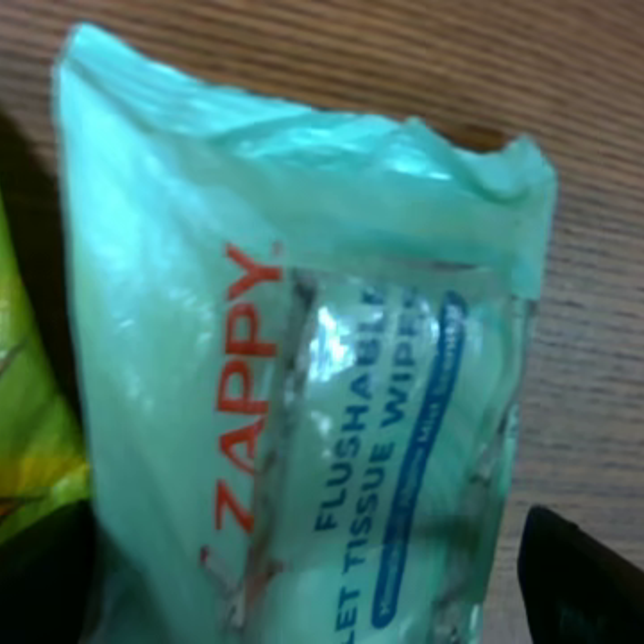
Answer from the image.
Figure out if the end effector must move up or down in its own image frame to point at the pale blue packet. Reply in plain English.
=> To aim directly at the pale blue packet, the end effector must shift, in its own camera frame, up.
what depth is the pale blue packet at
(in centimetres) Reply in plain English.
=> The range from the camera to the pale blue packet is 6.9 cm.
